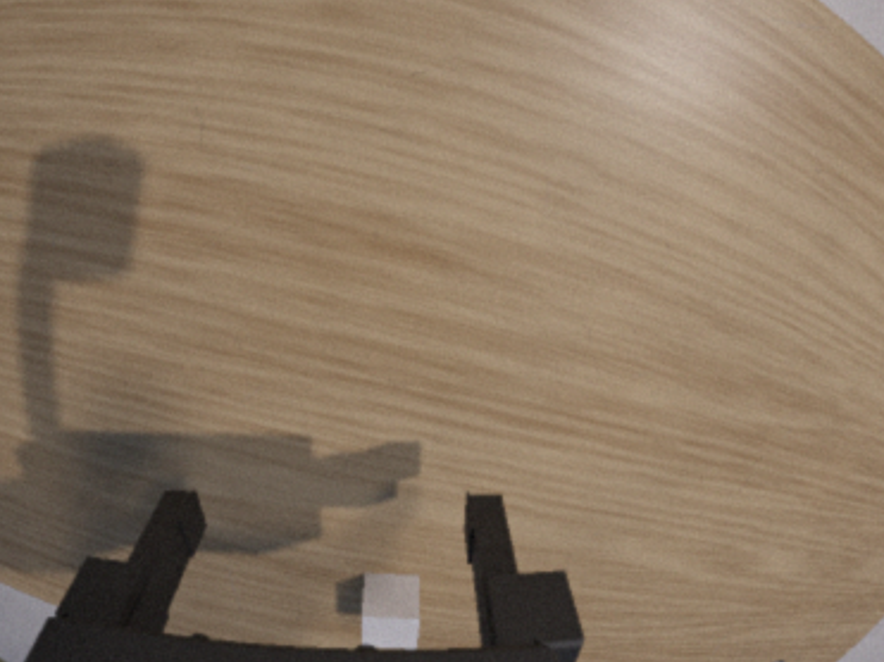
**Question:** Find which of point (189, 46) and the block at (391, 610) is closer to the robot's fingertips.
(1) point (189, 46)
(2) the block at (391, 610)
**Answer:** (2)

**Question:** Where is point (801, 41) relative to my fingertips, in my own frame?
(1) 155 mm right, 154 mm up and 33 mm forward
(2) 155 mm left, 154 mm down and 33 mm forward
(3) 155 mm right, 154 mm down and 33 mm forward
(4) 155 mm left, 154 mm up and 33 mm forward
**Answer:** (1)

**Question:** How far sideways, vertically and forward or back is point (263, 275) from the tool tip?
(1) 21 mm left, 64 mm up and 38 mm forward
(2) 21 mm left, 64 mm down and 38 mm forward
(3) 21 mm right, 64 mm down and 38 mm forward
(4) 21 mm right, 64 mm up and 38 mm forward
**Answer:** (1)

